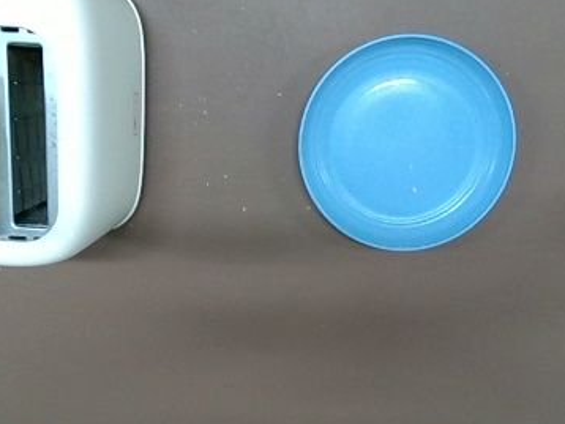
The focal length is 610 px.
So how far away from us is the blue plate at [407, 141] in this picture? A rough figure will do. 58 cm from the camera.
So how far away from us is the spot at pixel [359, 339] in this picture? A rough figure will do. 62 cm from the camera.
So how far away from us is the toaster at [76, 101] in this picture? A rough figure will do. 42 cm from the camera.
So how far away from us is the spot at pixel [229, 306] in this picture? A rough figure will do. 62 cm from the camera.
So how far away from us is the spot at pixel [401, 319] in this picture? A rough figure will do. 62 cm from the camera.
